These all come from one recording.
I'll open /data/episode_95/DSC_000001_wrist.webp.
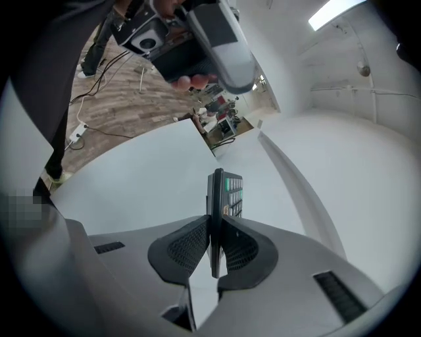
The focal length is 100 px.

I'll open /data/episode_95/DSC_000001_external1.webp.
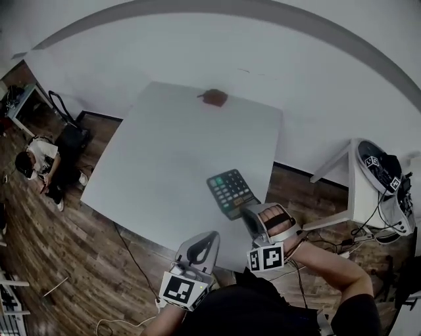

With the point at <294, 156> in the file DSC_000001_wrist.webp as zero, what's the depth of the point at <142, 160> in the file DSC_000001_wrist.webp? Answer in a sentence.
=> Depth difference is -439 mm.
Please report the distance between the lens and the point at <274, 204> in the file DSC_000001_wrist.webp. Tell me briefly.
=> About 681 mm.
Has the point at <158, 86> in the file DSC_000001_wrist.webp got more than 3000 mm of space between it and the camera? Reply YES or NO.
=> NO
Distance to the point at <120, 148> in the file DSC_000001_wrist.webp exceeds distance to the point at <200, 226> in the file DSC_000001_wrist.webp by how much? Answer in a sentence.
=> Depth difference is 174 mm.
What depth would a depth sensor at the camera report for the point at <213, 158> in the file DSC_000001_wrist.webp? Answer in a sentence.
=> Its depth is about 894 mm.
